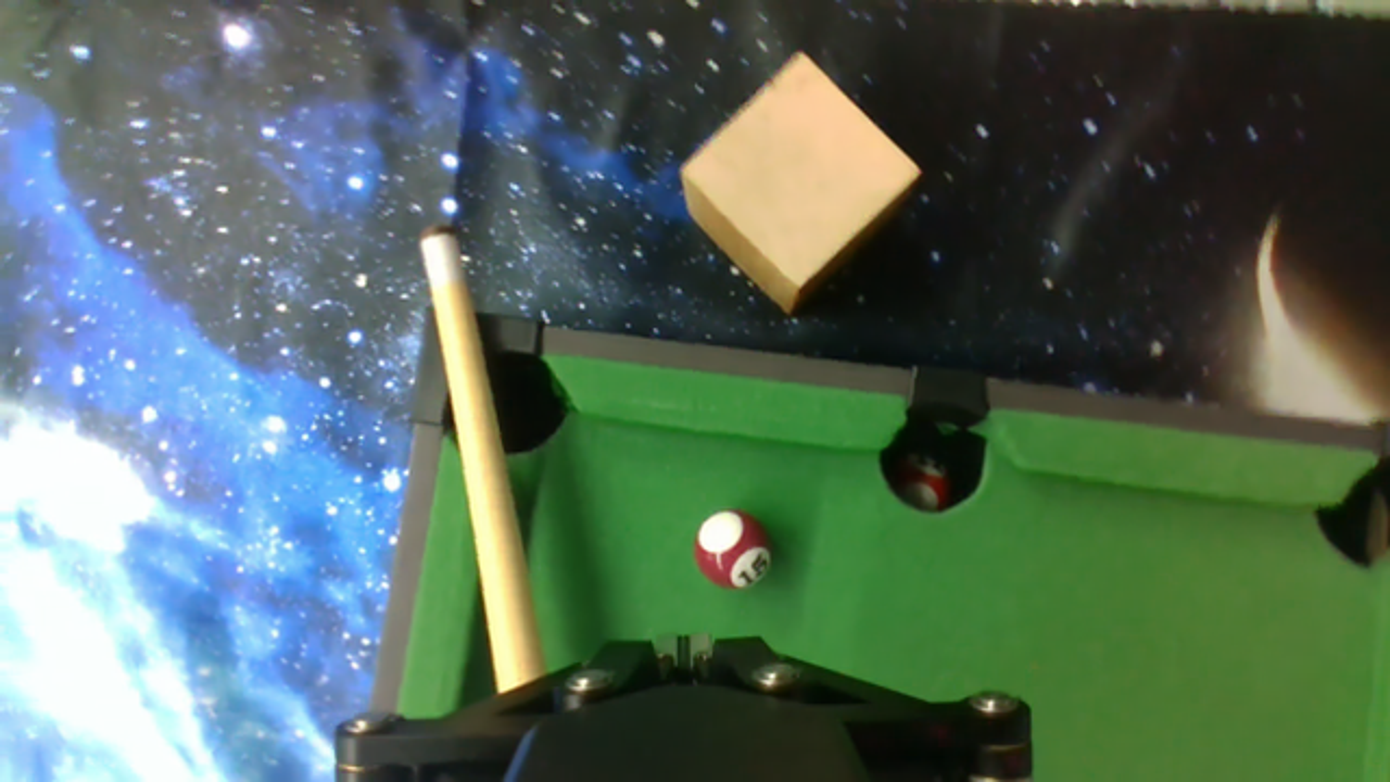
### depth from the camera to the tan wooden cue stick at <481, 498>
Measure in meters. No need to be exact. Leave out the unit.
0.30

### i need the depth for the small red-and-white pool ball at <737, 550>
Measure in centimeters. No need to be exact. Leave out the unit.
30

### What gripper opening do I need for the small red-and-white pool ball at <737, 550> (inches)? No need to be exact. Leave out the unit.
1

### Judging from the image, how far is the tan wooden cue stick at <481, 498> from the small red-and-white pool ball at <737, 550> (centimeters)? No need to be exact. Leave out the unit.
8

